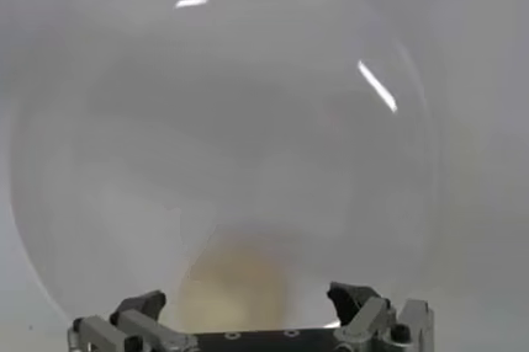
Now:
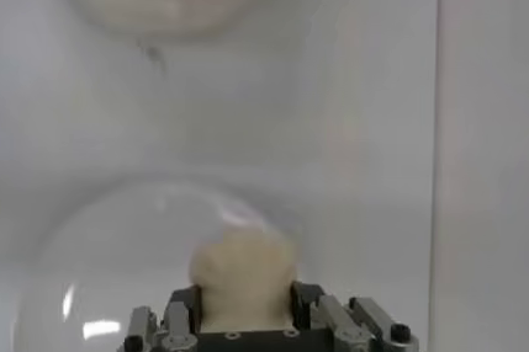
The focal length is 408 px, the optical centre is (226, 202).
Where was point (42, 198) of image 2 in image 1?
out of view
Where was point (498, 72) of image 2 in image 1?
out of view
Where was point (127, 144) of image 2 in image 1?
out of view
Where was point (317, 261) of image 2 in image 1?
[453, 111]
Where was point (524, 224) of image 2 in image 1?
out of view
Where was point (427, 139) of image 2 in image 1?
out of view
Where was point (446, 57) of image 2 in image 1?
out of view
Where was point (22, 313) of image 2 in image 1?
[33, 121]
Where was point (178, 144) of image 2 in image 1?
out of view
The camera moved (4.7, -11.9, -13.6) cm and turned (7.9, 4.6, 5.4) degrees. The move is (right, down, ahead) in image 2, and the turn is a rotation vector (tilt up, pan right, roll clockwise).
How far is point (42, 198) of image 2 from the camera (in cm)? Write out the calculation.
Same point in image 1: out of view, so can't triangulate
Depth by eye ≈ 43.9 cm
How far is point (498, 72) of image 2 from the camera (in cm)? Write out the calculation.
Same point in image 1: out of view, so can't triangulate
Depth by eye ≈ 58.0 cm
